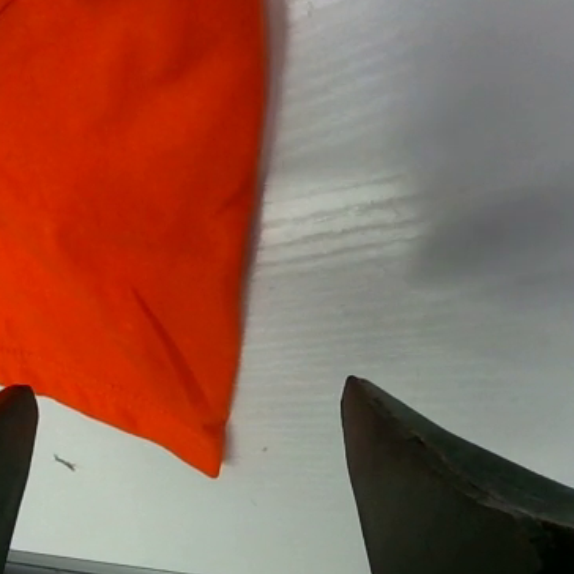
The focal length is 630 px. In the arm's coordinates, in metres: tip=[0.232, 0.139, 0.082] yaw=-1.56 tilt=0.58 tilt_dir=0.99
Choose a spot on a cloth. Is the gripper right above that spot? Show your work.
Cloth: at (33, 104)
Where the gripper would land: (282, 288)
Offset right in the picture ≈ -0.079 m
Offset up in the picture ≈ 0.050 m
Picture right, in the arm's axes = (cos(yaw), sin(yaw)) = (cos(-1.56), sin(-1.56)) = (0.011, -1.000)
Picture up, in the arm's axes = (-sin(yaw), cos(yaw)) = (1.000, 0.011)
Move = offset right × picture right + offset up × picture up = -0.079 × (0.011, -1.000) + 0.050 × (1.000, 0.011) = (0.049, 0.080) m
Target = tip + move = (0.232, 0.139) + (0.049, 0.080) = (0.281, 0.219) m
Distance to move = √(0.049² + 0.080²) = 0.094 m
Lined up (within 0.02 m)? 0.094 ≥ 0.02, so no
